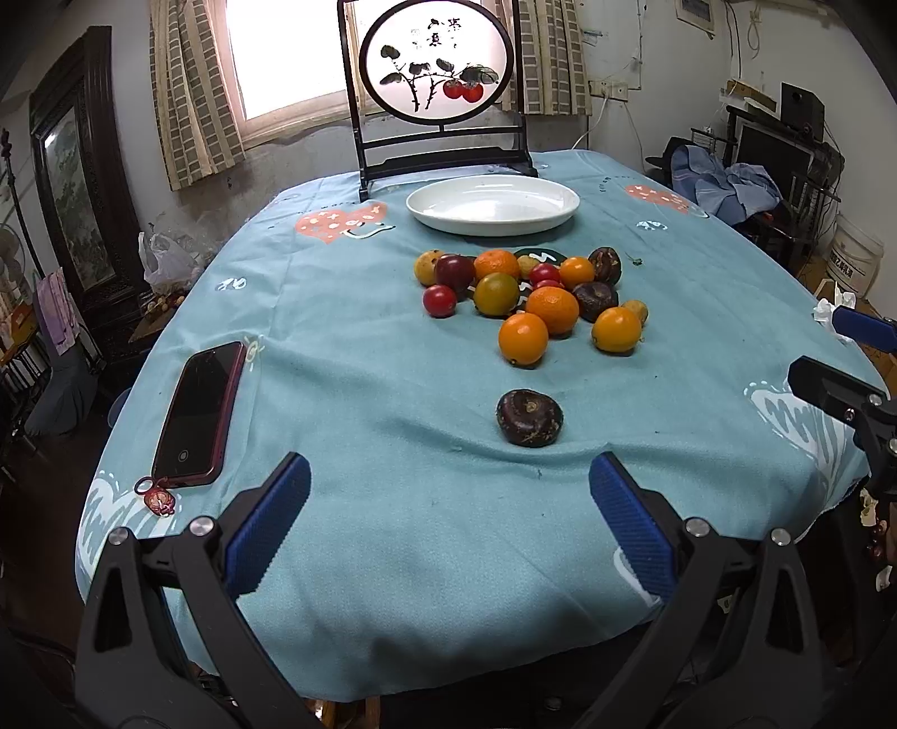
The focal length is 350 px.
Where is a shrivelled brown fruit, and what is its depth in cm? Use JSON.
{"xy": [531, 419], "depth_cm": 20.2}
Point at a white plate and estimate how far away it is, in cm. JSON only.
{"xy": [490, 206], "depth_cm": 50.7}
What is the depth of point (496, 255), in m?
0.325
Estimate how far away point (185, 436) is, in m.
0.221
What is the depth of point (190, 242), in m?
1.159
